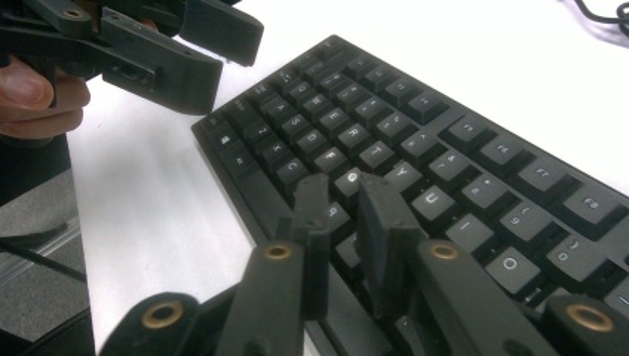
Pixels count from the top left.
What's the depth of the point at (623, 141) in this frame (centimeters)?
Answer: 15.6 cm.
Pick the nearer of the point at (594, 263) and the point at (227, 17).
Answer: The point at (594, 263).
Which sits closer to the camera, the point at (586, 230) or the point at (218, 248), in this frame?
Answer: The point at (586, 230).
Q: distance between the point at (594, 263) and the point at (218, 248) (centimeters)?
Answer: 16.3 cm.
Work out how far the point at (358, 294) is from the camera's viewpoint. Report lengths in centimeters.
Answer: 12.8 cm.
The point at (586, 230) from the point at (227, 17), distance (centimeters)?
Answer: 18.3 cm.
